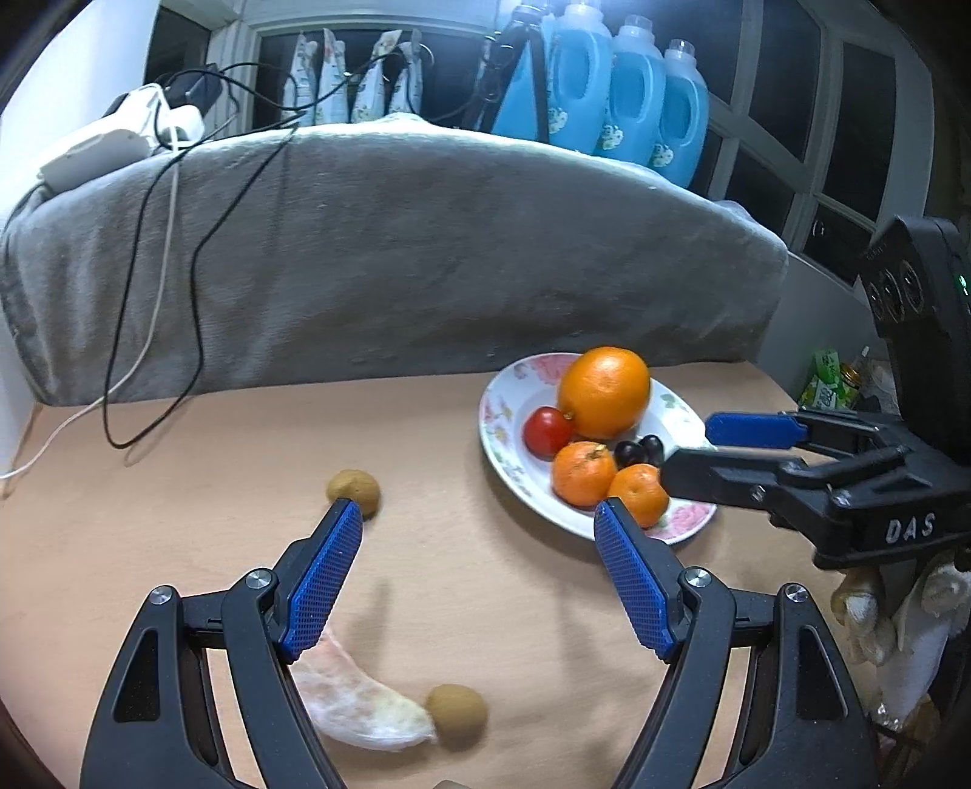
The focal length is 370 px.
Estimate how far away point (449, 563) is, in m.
0.19
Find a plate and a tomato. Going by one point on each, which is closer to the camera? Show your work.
Plate: pixel (527, 385), depth ≈ 28.0 cm
Tomato: pixel (547, 431), depth ≈ 24.0 cm
Compare the depths: 24.0 < 28.0
Closer to the camera: tomato
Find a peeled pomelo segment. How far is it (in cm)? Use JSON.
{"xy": [349, 705], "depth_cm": 10.7}
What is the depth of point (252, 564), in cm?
16.1
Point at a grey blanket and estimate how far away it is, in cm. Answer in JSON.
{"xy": [395, 247], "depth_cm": 22.6}
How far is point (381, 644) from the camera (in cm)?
14.7
